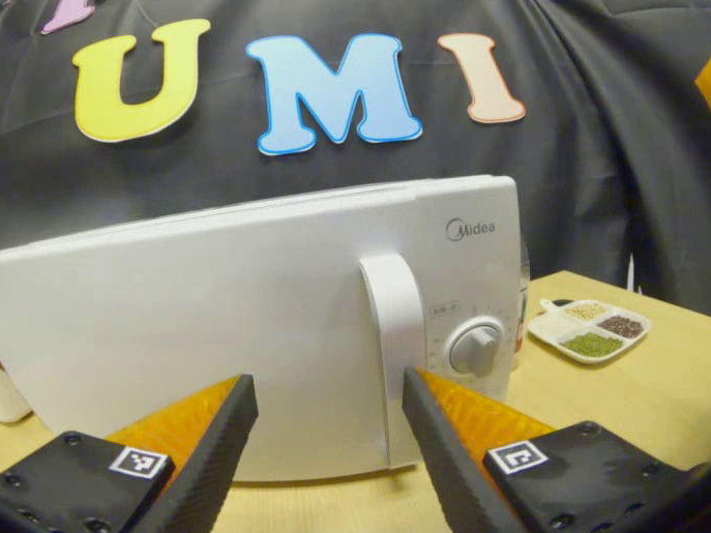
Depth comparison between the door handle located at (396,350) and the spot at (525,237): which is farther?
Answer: The spot at (525,237)
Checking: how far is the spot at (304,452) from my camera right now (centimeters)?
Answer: Roughly 20.5 cm
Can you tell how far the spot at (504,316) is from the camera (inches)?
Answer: Roughly 8.2 in
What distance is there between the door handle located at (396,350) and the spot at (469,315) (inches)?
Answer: Roughly 2.6 in
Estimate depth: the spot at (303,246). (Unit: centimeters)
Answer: Roughly 17.1 cm
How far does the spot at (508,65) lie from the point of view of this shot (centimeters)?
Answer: Roughly 70.0 cm
